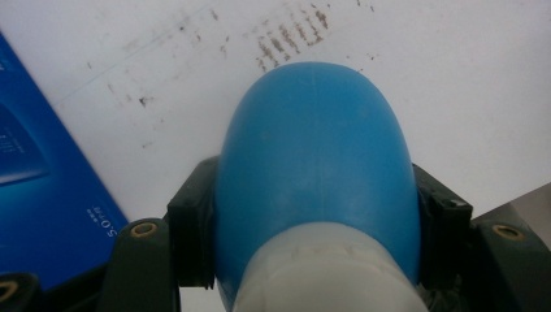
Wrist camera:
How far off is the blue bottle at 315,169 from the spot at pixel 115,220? 26.1 centimeters
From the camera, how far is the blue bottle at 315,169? 7.4 centimeters
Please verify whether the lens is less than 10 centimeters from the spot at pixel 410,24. nope
